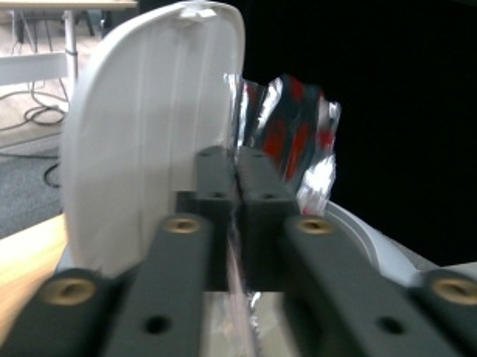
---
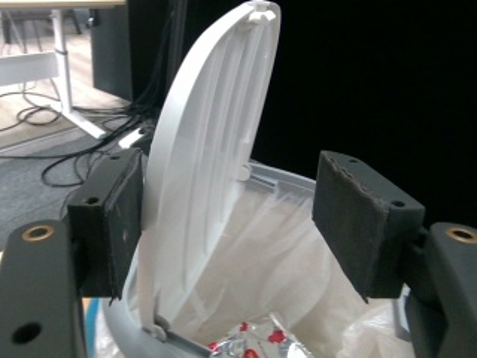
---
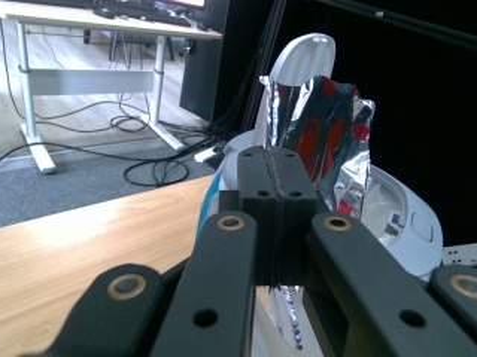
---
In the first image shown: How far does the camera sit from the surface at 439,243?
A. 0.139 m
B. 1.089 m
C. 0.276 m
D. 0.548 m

B. 1.089 m

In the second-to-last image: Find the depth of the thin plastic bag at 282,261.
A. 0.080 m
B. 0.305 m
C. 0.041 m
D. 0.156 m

B. 0.305 m

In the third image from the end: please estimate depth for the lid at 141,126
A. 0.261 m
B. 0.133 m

B. 0.133 m

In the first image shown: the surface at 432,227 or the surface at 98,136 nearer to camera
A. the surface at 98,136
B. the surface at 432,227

A. the surface at 98,136

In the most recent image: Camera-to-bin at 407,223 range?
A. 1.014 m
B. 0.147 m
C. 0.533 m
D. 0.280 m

D. 0.280 m

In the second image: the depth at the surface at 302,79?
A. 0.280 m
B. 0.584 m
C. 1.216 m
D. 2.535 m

C. 1.216 m

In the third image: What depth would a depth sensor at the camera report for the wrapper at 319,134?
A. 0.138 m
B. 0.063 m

A. 0.138 m

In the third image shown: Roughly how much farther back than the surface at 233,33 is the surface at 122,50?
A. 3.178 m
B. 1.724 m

B. 1.724 m

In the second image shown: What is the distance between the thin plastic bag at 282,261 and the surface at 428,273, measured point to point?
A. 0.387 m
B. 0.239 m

B. 0.239 m

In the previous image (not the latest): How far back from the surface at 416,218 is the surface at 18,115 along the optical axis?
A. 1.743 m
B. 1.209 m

A. 1.743 m

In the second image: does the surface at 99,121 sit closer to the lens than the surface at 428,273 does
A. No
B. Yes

A. No

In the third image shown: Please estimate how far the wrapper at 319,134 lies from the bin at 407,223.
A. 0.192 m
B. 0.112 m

A. 0.192 m

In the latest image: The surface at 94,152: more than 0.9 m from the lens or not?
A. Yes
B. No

A. Yes

